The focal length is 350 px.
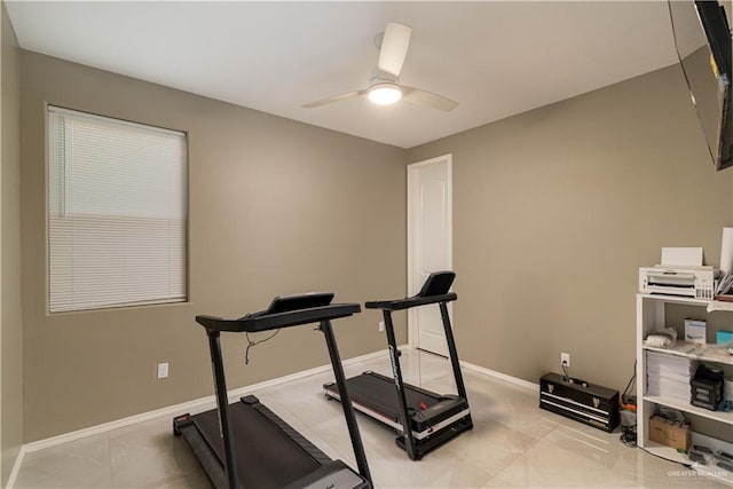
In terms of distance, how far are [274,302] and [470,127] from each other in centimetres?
308

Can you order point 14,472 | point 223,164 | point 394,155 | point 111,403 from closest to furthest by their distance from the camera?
point 14,472
point 111,403
point 223,164
point 394,155

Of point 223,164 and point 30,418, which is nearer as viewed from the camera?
point 30,418

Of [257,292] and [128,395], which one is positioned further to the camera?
[257,292]

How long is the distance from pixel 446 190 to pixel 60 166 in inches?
142

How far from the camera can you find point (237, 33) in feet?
7.04

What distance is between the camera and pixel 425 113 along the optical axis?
3.45m

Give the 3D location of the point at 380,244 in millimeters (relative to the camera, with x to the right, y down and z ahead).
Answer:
(179, 0, 4332)

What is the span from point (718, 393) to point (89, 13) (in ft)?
14.4

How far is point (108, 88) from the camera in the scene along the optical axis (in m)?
2.61

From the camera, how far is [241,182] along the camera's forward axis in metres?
3.24

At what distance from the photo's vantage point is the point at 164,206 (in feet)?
9.52

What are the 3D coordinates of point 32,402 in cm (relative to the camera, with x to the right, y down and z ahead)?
(-226, 107, 234)

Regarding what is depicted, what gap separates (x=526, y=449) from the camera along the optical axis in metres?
2.34

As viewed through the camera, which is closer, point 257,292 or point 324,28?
point 324,28

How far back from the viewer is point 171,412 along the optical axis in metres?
2.84

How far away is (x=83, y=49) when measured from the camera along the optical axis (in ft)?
7.64

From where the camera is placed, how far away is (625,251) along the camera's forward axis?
2.72 metres

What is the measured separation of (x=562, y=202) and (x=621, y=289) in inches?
33.8

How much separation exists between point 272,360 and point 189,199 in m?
1.69

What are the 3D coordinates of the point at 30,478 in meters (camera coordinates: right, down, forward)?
(-2.02, 1.40, 2.07)

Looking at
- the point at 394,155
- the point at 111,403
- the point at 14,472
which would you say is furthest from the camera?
the point at 394,155

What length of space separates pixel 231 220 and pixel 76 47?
1565 mm
